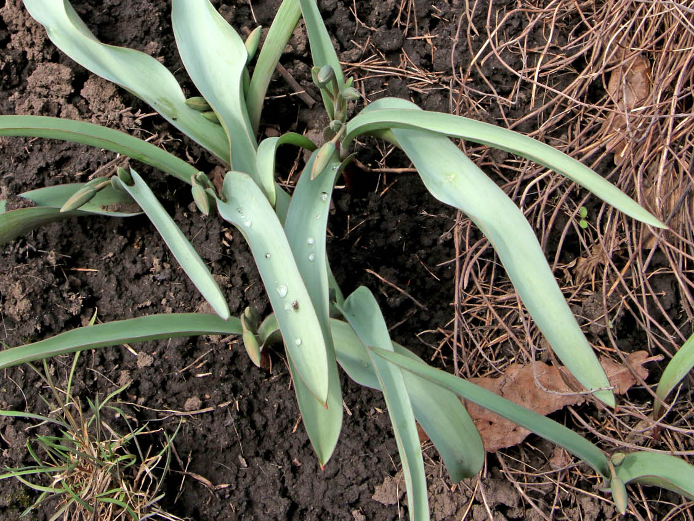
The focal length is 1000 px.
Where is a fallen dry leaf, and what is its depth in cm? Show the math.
Pixel: (539, 395)
Opposite edges: (379, 488), (648, 356)
Span in pixels = sqrt((648 - 379)^2 + (488 - 356)^2) = 300 px
Real span: about 11.1 cm
Depth = focal length * real span / span in pixels = 1000 * 11.1 / 300 = 37.0 cm
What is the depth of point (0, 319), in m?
0.38
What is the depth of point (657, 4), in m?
0.42
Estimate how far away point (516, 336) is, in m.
0.38
